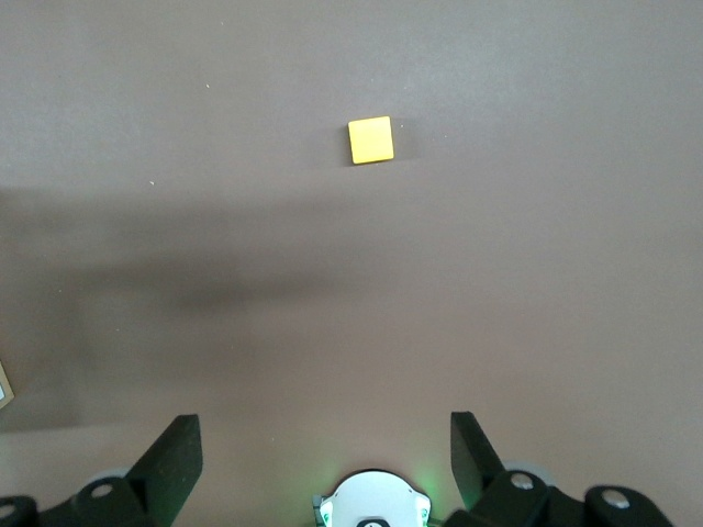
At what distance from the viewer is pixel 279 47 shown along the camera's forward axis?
0.530m

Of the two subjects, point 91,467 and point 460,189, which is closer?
point 460,189

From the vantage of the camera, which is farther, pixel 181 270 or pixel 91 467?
pixel 91 467

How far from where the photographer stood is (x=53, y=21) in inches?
20.85

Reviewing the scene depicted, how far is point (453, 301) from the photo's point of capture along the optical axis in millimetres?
619

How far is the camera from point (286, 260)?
61.0 cm

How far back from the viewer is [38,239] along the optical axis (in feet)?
2.009

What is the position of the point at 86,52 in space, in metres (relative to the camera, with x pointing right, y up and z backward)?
(-0.343, 0.273, -0.539)

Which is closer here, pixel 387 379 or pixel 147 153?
pixel 147 153

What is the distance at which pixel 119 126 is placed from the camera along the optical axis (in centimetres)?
56.4

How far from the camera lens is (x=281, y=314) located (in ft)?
2.079

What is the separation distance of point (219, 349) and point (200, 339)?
3.2 centimetres

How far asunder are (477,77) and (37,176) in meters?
0.608

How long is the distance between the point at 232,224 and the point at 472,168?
338mm

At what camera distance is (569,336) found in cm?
62.9

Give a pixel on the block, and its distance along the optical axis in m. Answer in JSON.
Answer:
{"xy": [371, 139], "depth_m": 0.523}

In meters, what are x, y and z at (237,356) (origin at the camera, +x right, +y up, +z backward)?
(-0.180, -0.141, -0.656)

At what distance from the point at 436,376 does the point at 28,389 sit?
2.167 ft
